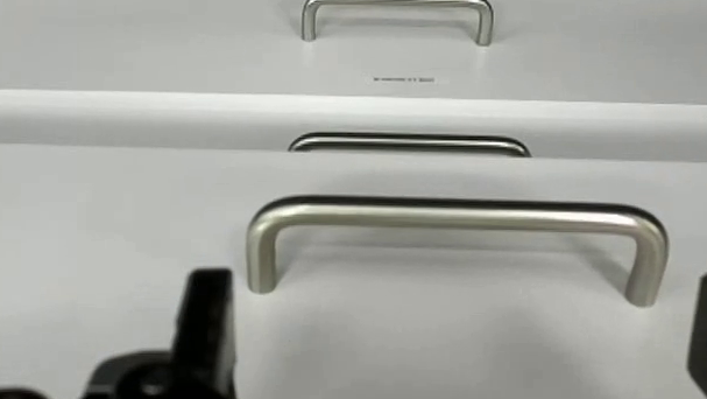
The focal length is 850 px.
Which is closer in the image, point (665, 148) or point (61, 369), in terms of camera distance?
point (61, 369)

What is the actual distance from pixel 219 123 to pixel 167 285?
8.51 inches

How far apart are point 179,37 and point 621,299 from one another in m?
0.344

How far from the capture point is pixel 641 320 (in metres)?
0.227

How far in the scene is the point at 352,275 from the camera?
236 millimetres

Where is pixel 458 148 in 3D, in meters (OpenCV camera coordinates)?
(0.044, -0.021, 0.367)

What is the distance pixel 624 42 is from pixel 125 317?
38.3cm

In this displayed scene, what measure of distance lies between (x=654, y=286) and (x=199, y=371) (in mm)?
145

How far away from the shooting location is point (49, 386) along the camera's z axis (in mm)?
200

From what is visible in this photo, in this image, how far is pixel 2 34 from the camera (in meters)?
0.505

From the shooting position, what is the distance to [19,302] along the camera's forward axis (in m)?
0.223

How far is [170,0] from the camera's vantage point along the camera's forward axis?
1.813ft

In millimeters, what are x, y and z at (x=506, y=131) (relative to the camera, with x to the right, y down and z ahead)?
(76, -34, 437)

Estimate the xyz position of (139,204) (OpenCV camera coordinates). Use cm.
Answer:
(-6.7, 0.2, 26.4)

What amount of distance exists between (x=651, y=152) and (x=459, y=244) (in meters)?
0.208

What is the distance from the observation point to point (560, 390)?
205 mm

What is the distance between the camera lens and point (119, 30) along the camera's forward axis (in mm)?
511

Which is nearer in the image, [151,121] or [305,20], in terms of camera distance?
[151,121]

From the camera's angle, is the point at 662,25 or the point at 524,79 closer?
the point at 524,79

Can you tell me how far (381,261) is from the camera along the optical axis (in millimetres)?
243

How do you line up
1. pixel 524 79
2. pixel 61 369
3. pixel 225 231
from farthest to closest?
pixel 524 79
pixel 225 231
pixel 61 369

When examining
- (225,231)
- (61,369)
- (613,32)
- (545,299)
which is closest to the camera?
(61,369)

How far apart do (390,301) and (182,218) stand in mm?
72
